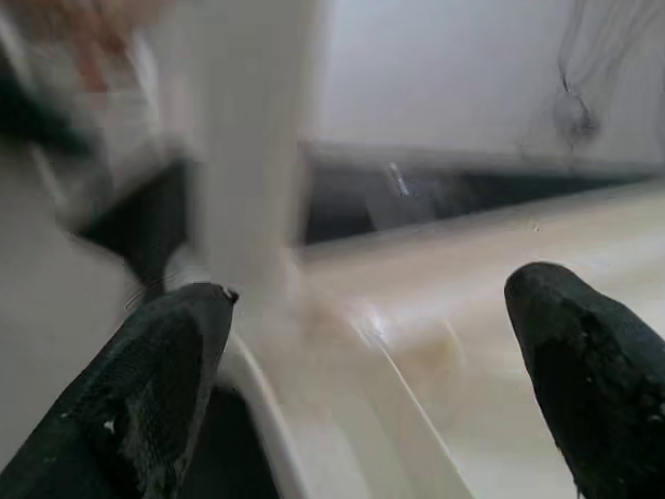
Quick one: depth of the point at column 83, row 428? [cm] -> roughly 6 cm
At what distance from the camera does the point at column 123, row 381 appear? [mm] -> roughly 64 mm
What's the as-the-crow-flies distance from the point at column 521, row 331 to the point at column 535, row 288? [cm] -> roughly 1 cm
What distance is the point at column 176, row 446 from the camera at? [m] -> roughly 0.07 m
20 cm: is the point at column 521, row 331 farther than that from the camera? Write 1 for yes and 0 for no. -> 0
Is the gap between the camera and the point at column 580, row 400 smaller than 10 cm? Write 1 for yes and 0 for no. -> 1
